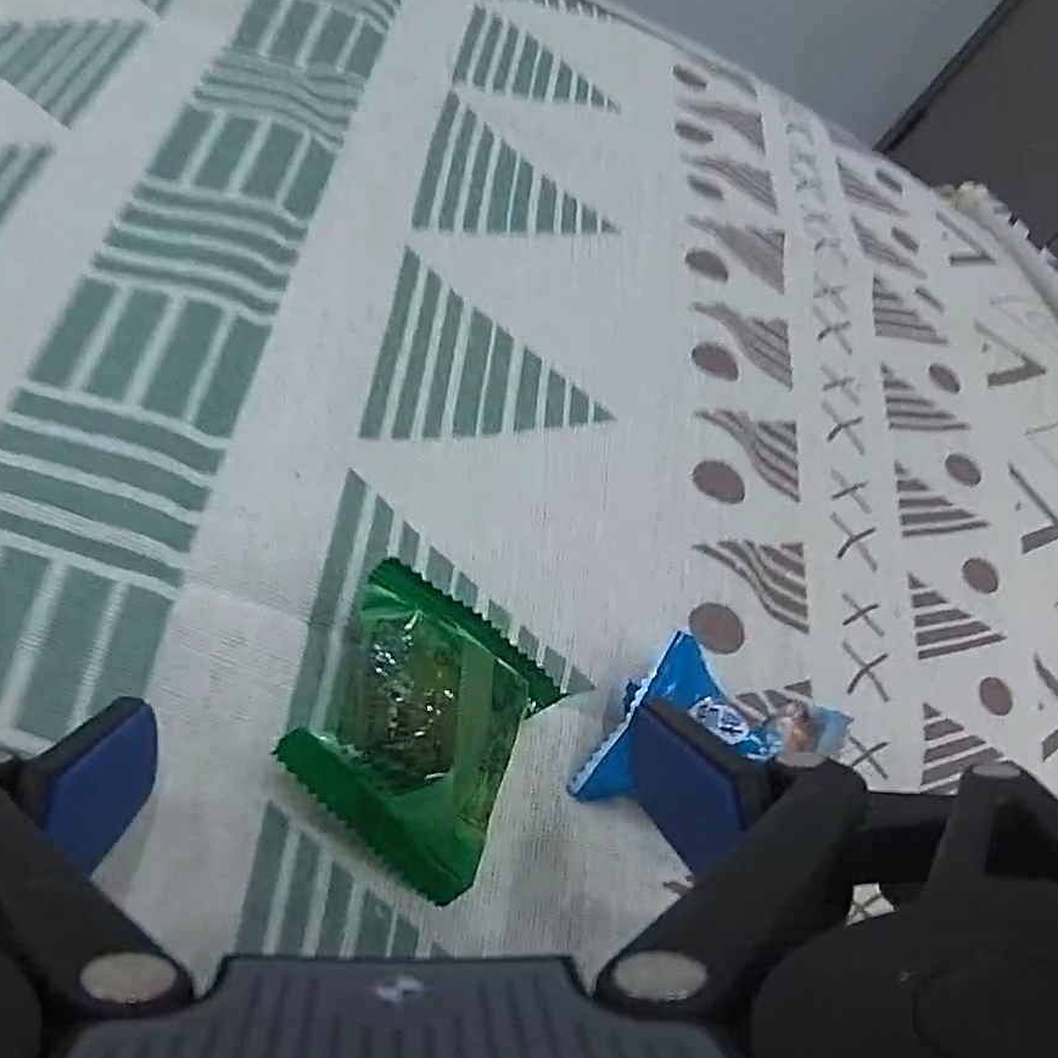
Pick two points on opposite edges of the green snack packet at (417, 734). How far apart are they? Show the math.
Physical size ≈ 5.1 cm
Endpoints: (361, 839), (480, 617)
Apparent size = √((480 − 361)² + (839 − 617)²) = 252 px
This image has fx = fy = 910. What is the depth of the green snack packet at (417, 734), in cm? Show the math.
Depth = focal length × physical size / apparent size = 910 × 5.1 / 252 = 18.4 cm
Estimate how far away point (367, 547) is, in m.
0.207
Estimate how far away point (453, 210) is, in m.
0.275
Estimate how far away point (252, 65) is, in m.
0.285
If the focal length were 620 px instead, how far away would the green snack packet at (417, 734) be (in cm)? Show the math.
Depth = focal length × physical size / apparent size = 620 × 5.1 / 252 = 12.5 cm
